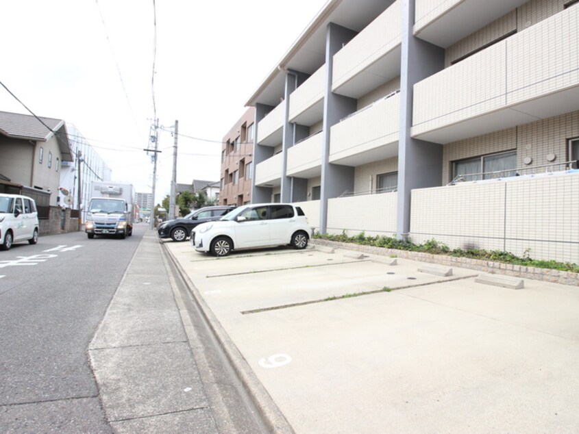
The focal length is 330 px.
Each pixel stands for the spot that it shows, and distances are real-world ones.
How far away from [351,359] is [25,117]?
3073 centimetres

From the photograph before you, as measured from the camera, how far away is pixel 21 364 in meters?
2.90

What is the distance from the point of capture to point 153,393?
8.22 ft

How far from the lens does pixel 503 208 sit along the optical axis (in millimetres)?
7031

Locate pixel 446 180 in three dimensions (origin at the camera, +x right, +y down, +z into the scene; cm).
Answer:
(477, -111, 1003)

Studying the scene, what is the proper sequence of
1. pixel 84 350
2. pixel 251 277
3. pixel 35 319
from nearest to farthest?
1. pixel 84 350
2. pixel 35 319
3. pixel 251 277

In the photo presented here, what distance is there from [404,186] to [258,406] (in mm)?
8239

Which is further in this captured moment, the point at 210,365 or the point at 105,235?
the point at 105,235

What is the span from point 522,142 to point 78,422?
9680 mm

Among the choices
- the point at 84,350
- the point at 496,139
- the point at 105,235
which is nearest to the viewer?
the point at 84,350

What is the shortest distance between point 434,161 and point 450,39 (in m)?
3.62

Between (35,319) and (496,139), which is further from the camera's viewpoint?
(496,139)

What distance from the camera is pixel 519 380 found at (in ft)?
8.10

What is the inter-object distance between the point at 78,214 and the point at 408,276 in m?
30.0

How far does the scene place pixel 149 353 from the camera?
324cm

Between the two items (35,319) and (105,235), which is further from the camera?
(105,235)

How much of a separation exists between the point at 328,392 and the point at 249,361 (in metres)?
0.88

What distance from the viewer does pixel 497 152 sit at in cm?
867

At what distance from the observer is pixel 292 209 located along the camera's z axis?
455 inches

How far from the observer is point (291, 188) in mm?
17687

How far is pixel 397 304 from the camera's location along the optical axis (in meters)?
4.58

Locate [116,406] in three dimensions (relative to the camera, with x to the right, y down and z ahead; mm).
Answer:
(-1218, 1336, 2327)

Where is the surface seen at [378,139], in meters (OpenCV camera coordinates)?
(2.89, -2.53, 10.71)
